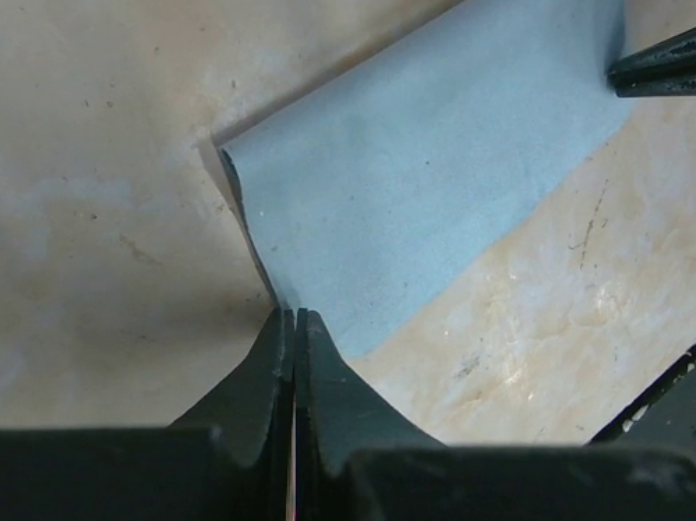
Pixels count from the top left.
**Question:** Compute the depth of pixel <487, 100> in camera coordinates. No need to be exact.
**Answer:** 17 cm

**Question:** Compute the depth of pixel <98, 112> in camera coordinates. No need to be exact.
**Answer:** 12 cm

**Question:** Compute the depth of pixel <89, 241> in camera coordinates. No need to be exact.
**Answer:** 12 cm

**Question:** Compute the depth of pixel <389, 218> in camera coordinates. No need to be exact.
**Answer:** 16 cm

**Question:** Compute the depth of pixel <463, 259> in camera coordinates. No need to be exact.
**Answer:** 19 cm

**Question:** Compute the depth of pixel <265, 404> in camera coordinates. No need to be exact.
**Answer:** 9 cm

